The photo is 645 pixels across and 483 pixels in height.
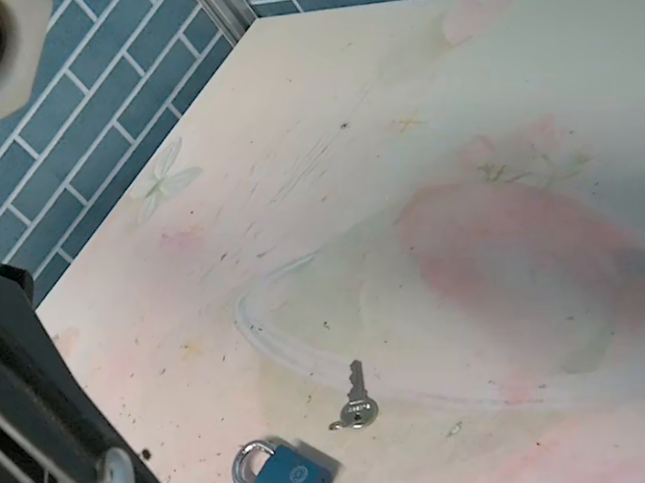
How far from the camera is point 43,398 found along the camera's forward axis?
0.387 ft

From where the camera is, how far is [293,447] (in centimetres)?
38.7

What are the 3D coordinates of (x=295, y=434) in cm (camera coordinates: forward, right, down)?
(39.3, -1.8, 10.8)

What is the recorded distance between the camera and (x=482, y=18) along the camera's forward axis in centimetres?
54.5

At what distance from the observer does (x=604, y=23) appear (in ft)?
1.551

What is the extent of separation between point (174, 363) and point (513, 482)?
10.13 inches

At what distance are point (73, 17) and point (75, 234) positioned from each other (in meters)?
0.234

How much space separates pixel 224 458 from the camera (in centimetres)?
40.8

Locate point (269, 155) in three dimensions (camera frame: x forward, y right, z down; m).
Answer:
(0.595, -0.052, -0.069)

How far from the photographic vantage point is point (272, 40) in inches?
28.64

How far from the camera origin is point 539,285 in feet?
1.240

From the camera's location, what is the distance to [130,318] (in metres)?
0.566

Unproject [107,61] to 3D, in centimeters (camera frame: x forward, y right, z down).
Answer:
(74.6, -25.2, -19.8)

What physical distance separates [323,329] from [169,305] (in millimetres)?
168

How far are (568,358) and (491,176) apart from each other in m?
0.130

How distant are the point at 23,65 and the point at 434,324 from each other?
0.973 feet

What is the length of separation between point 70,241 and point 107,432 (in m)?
0.686

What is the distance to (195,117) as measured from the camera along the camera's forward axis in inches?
28.74
